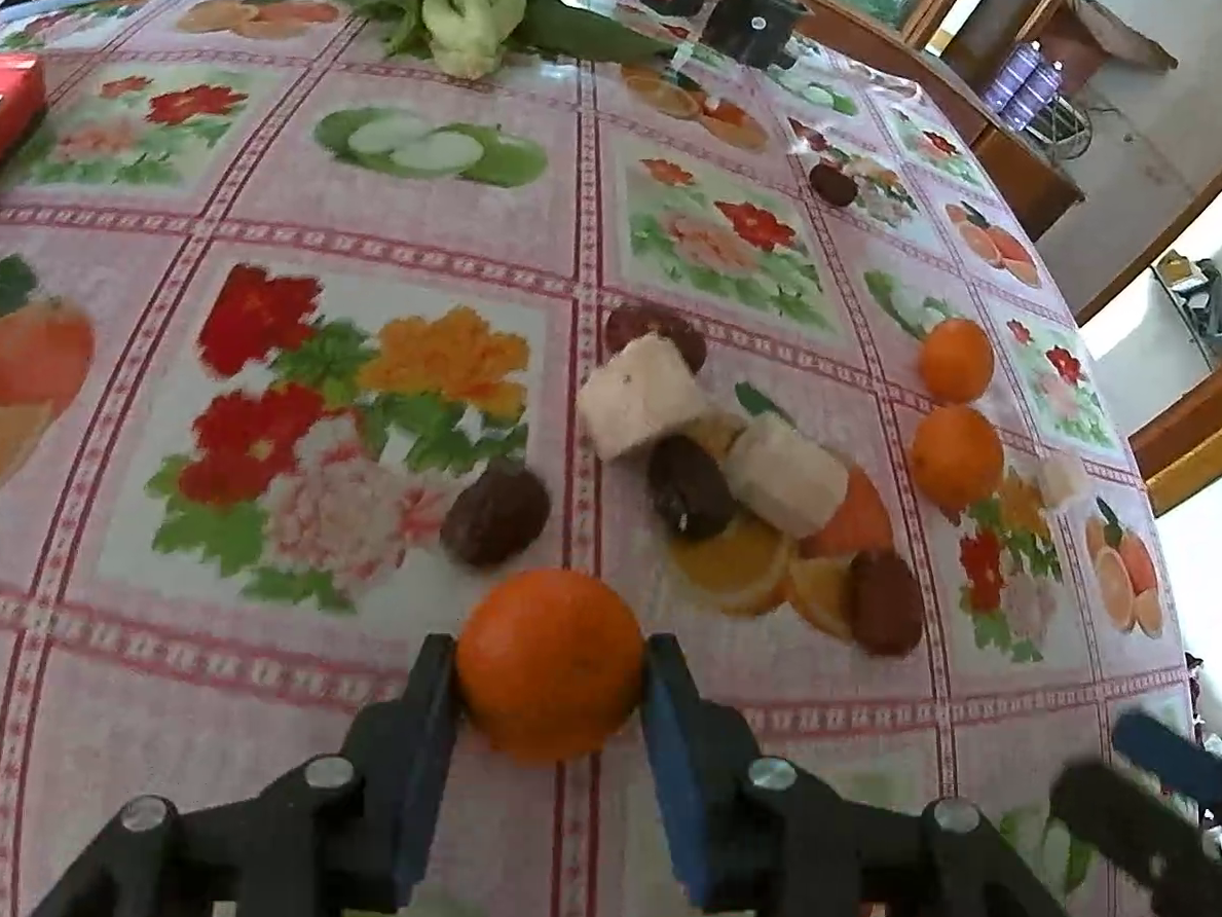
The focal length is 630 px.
* **the orange seen at (547, 655) observed depth:** 10.2cm.
* **the orange seen at (547, 655) grip opening:** 3.2cm.
